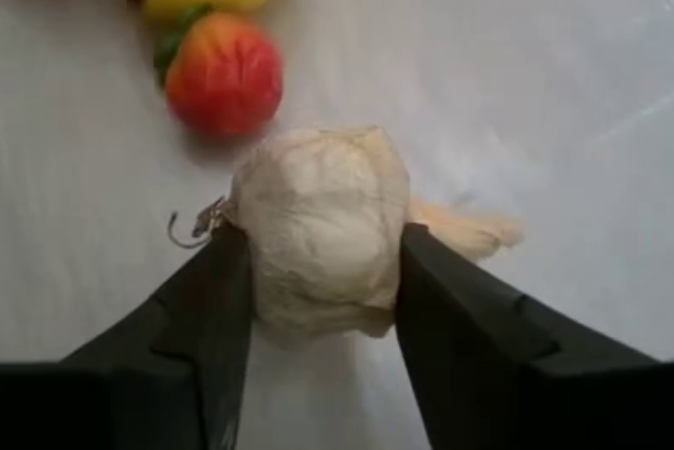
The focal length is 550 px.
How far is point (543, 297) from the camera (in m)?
0.145
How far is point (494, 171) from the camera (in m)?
0.157
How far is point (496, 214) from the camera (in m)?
0.152
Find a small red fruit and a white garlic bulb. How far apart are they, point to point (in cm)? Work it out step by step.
Small red fruit: pixel (226, 75), depth ≈ 13.9 cm
White garlic bulb: pixel (319, 230), depth ≈ 9.8 cm
Gap in the image plane ≈ 3.9 cm
Depth gap = 13.9 - 9.8 = 4.1 cm
Distance = √(gap in the image plane² + depth gap²) = √(3.9² + 4.1²) = 5.7 cm
